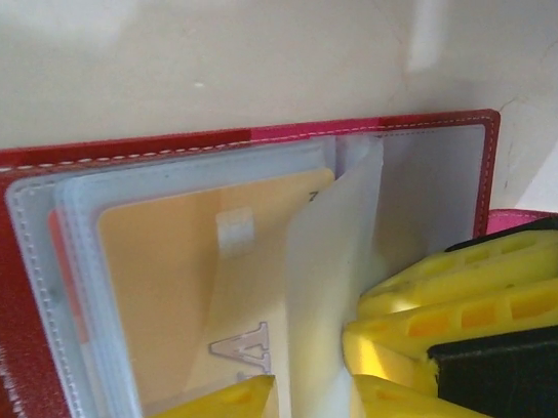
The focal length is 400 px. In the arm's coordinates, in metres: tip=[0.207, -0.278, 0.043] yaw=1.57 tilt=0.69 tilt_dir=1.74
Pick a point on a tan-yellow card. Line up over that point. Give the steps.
Tan-yellow card: pixel (174, 297)
Spot straight below the gripper: (262, 352)
Gap right in the picture ≈ -0.022 m
Gap up in the picture ≈ 0.024 m
Picture right, in the arm's axes = (cos(yaw), sin(yaw)) = (cos(1.57), sin(1.57)) = (0.001, 1.000)
Picture up, in the arm's axes = (-sin(yaw), cos(yaw)) = (-1.000, 0.001)
Move = gap right × picture right + gap up × picture up = -0.022 × (0.001, 1.000) + 0.024 × (-1.000, 0.001) = (-0.024, -0.022) m
New position = tip + move = (0.207, -0.278) + (-0.024, -0.022) = (0.183, -0.300) m
Length of the move = √((-0.024)² + (-0.022)²) = 0.033 m
Lined up before the move (within 0.02 m)? 0.033 ≥ 0.02, so no
